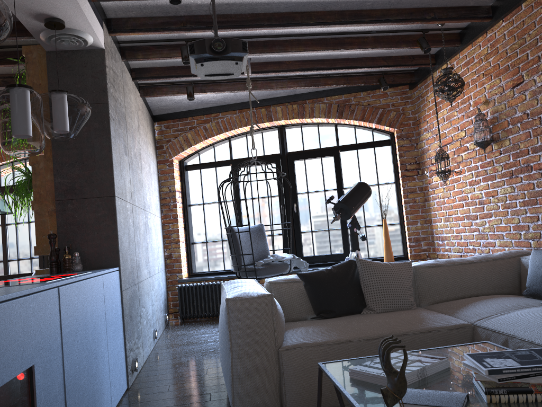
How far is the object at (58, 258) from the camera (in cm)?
317.3
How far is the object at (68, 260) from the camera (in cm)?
312.4
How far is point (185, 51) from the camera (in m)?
4.042
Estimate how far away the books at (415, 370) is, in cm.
173.0
